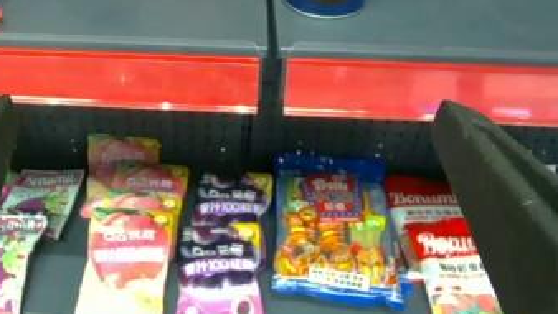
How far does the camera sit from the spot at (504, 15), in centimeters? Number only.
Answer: 45.4
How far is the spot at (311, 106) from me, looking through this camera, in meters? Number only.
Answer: 0.397
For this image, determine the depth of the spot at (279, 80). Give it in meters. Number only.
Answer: 0.399
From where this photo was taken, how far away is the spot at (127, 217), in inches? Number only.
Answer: 28.3
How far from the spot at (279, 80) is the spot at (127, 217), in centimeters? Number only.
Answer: 40.4
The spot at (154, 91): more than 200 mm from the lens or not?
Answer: yes
